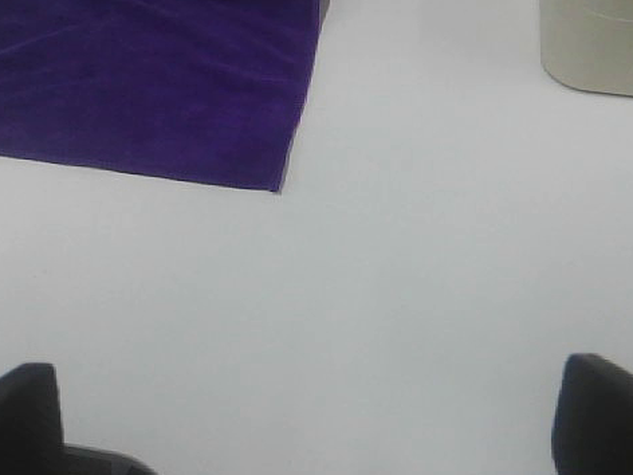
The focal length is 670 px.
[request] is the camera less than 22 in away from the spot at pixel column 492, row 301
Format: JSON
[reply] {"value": true}
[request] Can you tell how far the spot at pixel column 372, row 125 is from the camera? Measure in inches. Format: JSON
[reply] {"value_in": 17.6}
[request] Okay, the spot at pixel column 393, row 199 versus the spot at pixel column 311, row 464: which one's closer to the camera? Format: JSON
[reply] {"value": "spot at pixel column 311, row 464"}
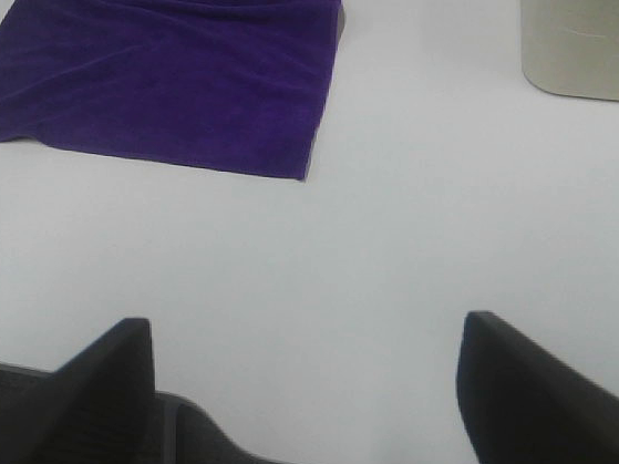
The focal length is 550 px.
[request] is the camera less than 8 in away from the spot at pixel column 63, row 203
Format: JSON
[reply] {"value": false}
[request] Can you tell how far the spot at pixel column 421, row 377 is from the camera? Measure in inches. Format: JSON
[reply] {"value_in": 13.3}
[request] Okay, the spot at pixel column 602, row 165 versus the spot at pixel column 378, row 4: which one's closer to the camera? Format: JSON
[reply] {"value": "spot at pixel column 602, row 165"}
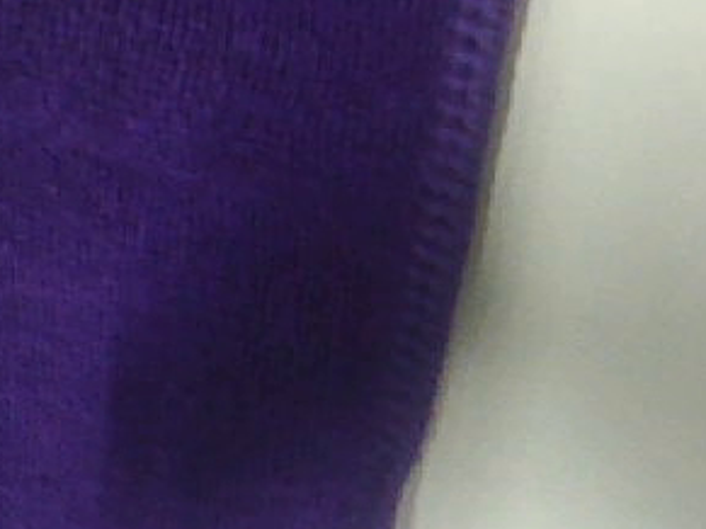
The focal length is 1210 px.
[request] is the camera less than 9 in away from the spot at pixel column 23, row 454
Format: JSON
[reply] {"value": true}
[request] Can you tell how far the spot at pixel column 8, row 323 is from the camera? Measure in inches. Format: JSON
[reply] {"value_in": 5.5}
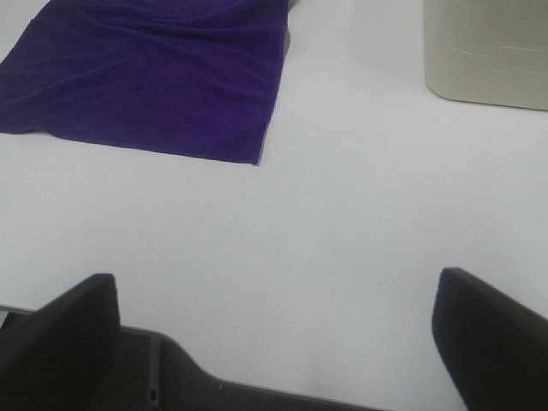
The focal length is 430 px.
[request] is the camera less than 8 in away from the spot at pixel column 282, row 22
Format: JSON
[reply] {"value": false}
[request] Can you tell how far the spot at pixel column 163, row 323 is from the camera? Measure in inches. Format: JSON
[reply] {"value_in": 13.2}
